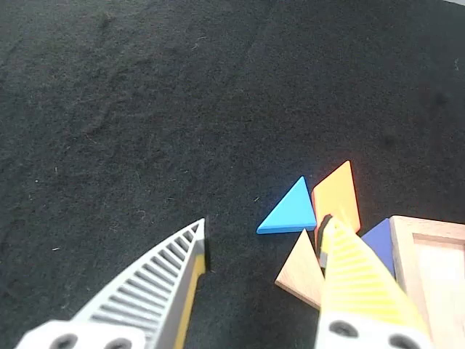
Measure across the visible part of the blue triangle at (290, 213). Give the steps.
Real size ≈ 2.3 cm
Edges: (278, 203), (309, 230)
Size in the image = √((309 - 278)² + (230 - 203)²) = 41 px
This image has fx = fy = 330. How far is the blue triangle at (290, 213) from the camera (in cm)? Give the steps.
Depth = focal length · real size / size in the image = 330 · 2.3 / 41 = 18.5 cm
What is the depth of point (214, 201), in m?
0.199
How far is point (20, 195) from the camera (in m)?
0.192
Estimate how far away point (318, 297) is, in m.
0.168
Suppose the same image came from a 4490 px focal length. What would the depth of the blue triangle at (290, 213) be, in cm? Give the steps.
Depth = focal length · real size / size in the image = 4490 · 2.3 / 41 = 251.9 cm
